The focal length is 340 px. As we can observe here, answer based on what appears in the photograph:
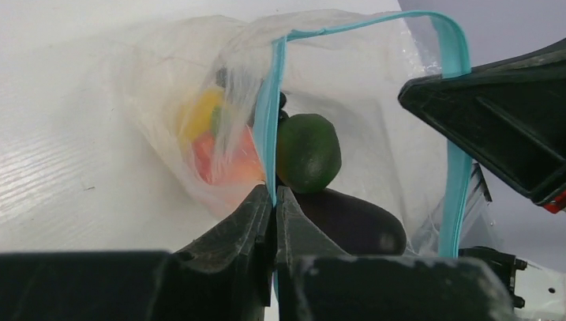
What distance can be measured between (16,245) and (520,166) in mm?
346

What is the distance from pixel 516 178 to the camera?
171 millimetres

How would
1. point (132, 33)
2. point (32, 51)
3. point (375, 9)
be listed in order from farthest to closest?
point (375, 9) > point (132, 33) > point (32, 51)

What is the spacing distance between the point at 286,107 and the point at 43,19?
0.872 feet

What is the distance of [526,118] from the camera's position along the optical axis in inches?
6.37

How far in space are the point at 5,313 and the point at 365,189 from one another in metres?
0.502

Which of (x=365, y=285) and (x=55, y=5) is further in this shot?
(x=55, y=5)

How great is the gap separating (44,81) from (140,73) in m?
0.080

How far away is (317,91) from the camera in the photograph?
1.556ft

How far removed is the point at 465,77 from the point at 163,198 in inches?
10.97

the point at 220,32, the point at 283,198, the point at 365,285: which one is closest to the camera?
the point at 365,285

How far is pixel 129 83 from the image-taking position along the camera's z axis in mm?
330

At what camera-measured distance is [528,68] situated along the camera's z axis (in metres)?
0.159

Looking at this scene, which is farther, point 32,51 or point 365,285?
point 32,51

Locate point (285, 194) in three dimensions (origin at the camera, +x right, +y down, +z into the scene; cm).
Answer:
(0.1, 1.2, 12.6)

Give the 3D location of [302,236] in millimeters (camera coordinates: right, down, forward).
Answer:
(5, 19, 87)

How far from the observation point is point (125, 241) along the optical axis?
31.2cm

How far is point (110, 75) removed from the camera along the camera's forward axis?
320 mm

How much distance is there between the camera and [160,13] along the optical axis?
356 mm

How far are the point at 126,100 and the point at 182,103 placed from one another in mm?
52

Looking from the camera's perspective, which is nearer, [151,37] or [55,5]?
[55,5]

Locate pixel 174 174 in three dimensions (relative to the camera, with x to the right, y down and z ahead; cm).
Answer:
(-10.8, 1.4, 34.4)

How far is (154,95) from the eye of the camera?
0.342 metres
